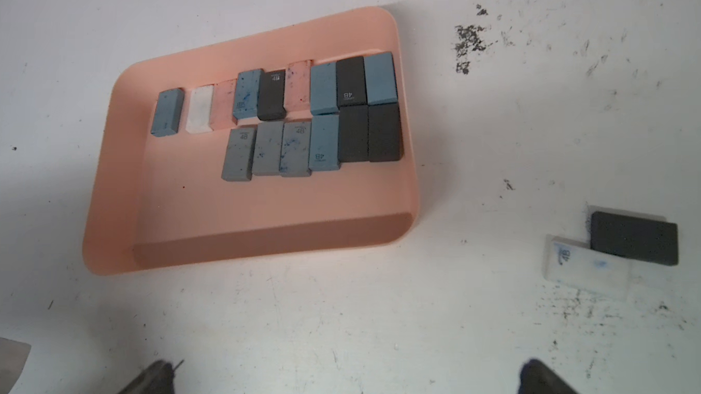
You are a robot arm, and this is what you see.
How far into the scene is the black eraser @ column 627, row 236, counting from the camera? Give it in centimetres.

about 22.4 centimetres

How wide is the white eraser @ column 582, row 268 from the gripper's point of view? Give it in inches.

about 1.0 inches

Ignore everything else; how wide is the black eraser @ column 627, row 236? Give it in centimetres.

about 2.5 centimetres

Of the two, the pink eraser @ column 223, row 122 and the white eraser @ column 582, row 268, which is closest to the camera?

the white eraser

